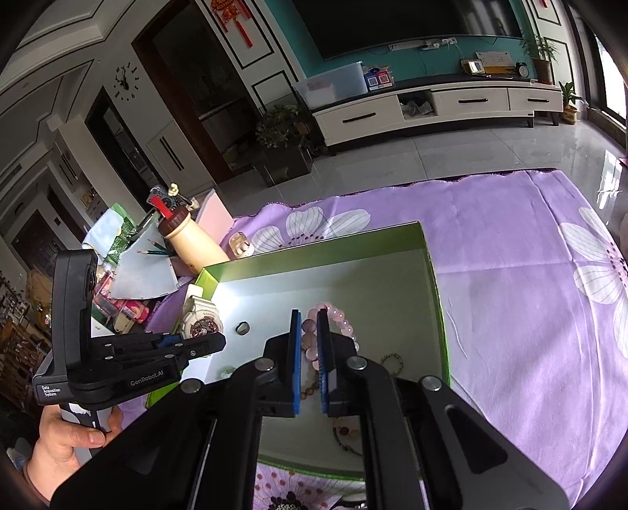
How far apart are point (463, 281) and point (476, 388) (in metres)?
0.12

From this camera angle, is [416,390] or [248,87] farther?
[248,87]

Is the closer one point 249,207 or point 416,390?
point 416,390

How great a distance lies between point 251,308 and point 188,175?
2.79 m

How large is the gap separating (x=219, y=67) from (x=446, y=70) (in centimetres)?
320.1

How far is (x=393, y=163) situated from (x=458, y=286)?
51.28 inches

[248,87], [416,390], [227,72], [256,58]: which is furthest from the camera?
[227,72]

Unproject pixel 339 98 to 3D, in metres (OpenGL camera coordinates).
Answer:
(0.200, 1.077, -1.395)

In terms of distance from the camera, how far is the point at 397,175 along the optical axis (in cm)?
123.2

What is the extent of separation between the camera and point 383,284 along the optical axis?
0.26 metres

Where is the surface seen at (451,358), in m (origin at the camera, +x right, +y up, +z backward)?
(0.126, -0.092, -0.173)

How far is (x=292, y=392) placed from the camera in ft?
0.24

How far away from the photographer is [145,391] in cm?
10.5

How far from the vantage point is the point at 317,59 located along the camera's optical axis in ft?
4.56

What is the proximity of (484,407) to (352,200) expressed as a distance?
0.36 m

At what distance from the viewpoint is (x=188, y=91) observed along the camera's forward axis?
275.0 cm

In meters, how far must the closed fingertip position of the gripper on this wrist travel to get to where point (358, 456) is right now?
0.13

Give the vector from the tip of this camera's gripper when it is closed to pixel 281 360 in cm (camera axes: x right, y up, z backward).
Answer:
(-1.2, -0.4, 4.2)

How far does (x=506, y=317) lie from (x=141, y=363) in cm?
30.2

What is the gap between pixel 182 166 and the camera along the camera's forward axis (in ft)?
7.97

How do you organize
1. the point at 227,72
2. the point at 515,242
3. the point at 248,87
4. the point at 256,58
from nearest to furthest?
the point at 515,242 < the point at 256,58 < the point at 248,87 < the point at 227,72

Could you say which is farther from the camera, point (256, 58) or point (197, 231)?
point (256, 58)

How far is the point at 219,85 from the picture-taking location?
2925 mm

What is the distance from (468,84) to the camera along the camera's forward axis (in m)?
1.01

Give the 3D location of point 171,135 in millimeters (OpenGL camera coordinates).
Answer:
(-1545, 1327, -2117)

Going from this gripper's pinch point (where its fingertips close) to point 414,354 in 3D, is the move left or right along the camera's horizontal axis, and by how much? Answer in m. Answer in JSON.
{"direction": "right", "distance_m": 0.093}

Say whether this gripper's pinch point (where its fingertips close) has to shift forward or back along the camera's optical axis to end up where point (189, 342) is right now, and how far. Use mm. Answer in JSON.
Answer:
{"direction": "forward", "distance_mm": 46}
